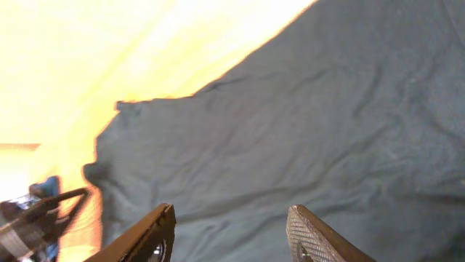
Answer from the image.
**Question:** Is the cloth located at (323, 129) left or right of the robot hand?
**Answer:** The cloth located at (323, 129)? right.

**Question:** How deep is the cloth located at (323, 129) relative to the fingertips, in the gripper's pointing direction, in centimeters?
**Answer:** Roughly 13.9 cm ahead of the tips.

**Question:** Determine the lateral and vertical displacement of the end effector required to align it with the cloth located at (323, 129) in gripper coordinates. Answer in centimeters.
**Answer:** Move the gripper 9.0 cm right and 2.4 cm down.

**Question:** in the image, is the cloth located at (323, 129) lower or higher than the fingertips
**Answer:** In the image, the cloth located at (323, 129) appears higher than the fingertips.

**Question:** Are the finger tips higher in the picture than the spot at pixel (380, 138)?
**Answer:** No.

